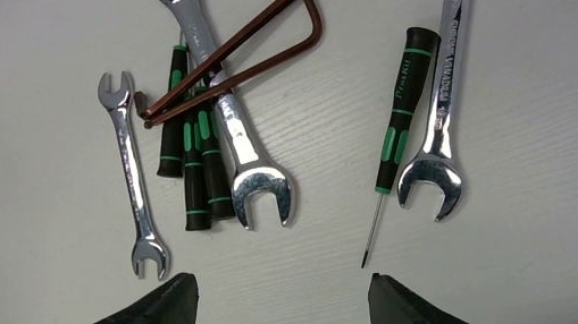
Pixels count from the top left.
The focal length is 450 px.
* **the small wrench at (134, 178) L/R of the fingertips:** left
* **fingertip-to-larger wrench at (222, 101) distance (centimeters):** 19.9
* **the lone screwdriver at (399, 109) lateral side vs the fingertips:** right
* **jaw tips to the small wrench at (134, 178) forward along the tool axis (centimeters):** 17.1
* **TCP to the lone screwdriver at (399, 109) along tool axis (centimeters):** 13.8
